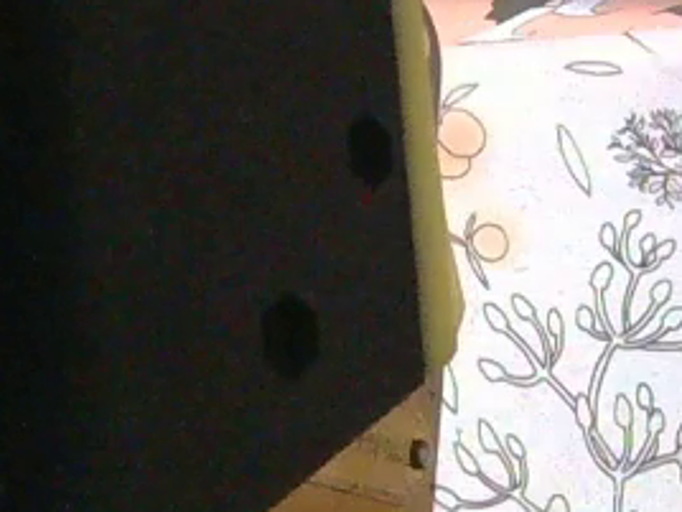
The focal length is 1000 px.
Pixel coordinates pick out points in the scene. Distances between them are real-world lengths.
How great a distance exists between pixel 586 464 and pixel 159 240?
0.135 meters

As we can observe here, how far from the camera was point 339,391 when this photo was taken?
71mm

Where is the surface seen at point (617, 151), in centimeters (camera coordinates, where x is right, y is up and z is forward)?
(5.1, 2.0, 18.8)

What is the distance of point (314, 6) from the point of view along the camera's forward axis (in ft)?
0.240

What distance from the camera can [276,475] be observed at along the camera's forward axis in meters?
0.065

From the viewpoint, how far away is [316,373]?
6.9 cm

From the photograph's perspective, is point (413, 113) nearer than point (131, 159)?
No

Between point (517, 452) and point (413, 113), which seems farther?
point (517, 452)

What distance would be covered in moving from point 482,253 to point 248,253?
0.391 feet

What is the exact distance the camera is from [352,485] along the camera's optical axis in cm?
10.2

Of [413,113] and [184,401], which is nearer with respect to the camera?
[184,401]

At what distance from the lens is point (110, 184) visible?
0.189 ft

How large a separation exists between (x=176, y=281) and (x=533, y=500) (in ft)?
0.422

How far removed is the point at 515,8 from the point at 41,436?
135 millimetres

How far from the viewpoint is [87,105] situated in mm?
57

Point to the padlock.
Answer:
(342, 500)

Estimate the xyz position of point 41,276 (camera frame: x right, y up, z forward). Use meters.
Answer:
(-0.017, -0.001, 0.056)

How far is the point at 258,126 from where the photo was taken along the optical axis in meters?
0.067
